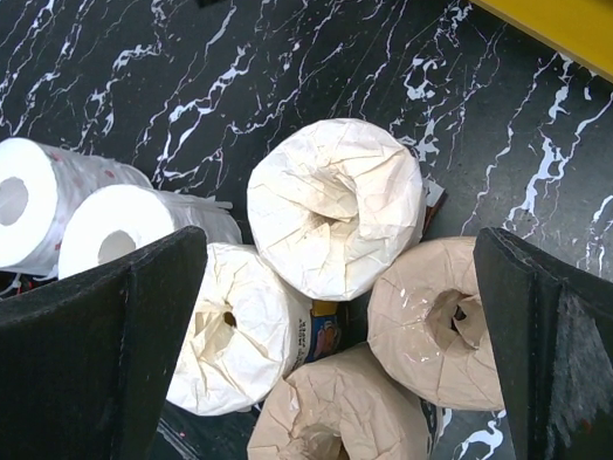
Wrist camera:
(1) What's the distance between the gripper's fingertips and the tan roll at pixel (338,407)?
Solution: Roughly 6.6 inches.
(2) How far do the fingertips need to slide left or right to match up with the paper towel wrapper at pixel (336,203)?
Solution: Roughly 0.4 inches left.
(3) Please say if the white roll at pixel (40,182) is on the left or right of the tool.
Solution: Hmm, left.
